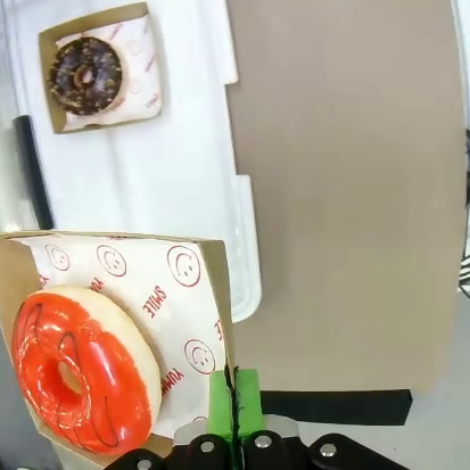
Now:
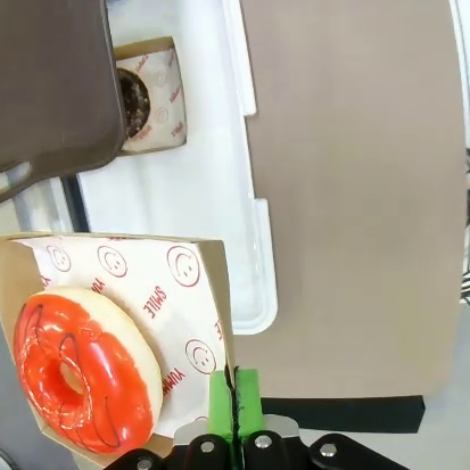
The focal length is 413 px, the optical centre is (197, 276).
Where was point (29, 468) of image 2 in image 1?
[9, 459]
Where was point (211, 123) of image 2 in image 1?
[188, 93]
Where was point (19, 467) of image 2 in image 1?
[0, 457]
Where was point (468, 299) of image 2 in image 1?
[463, 288]
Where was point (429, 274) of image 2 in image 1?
[424, 260]
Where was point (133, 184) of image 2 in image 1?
[105, 160]
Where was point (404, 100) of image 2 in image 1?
[399, 71]
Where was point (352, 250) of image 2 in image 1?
[341, 232]
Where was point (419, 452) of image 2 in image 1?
[405, 445]
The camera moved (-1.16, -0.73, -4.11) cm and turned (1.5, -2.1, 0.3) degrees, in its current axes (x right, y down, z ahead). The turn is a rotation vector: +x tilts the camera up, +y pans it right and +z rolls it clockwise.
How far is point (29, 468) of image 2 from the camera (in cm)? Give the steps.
Match in image 1: (9, 459)
Lens distortion: too large to triangulate
Depth by eye: about 262.2 cm
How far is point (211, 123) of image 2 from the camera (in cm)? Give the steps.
Match in image 1: (188, 93)
Lens distortion: too large to triangulate
Depth by eye: about 46.8 cm
